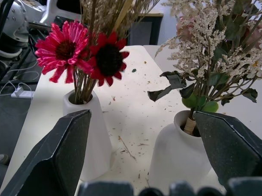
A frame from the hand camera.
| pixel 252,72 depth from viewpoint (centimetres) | 16.3 |
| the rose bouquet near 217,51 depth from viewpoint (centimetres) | 15.1 |
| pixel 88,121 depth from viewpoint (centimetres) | 10.1 |
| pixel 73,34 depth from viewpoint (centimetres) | 15.0 |
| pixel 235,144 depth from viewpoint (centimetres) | 6.9 |
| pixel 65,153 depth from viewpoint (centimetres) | 6.4 |
